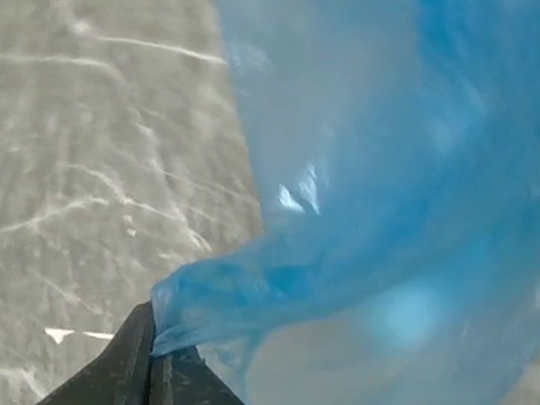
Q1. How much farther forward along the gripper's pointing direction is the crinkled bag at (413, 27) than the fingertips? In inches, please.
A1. Estimated 8.6 inches.

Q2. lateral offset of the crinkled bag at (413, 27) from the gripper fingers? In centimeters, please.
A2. About 12.6 centimeters right.

